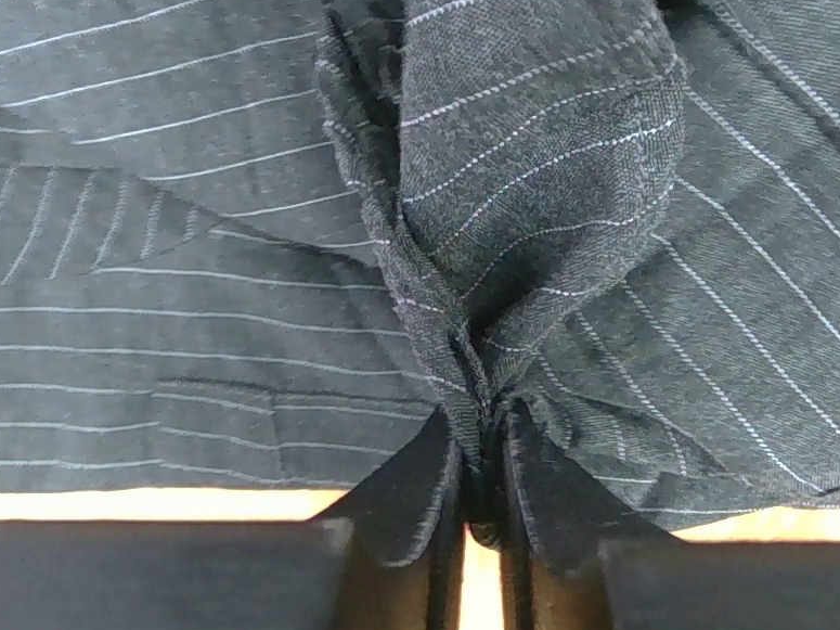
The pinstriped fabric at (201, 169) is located 98mm from the end effector's fingertips.
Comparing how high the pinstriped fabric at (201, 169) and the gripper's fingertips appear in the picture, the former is higher.
